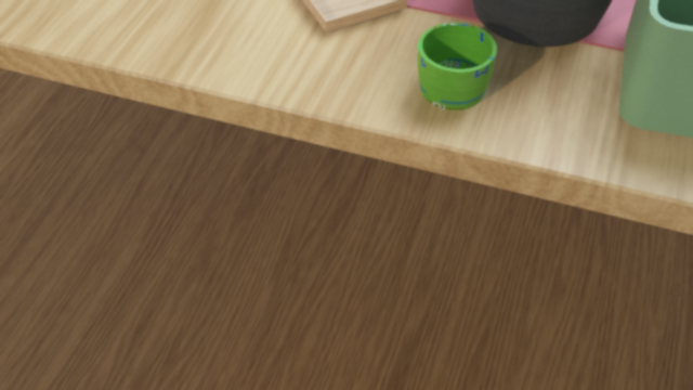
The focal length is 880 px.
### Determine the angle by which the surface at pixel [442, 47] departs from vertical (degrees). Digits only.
5

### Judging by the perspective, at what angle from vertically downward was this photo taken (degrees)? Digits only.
42

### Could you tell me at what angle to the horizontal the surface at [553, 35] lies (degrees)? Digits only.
77

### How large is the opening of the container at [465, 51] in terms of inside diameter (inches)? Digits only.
2

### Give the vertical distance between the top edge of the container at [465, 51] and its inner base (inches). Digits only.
1

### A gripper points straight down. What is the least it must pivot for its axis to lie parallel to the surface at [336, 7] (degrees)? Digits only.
90

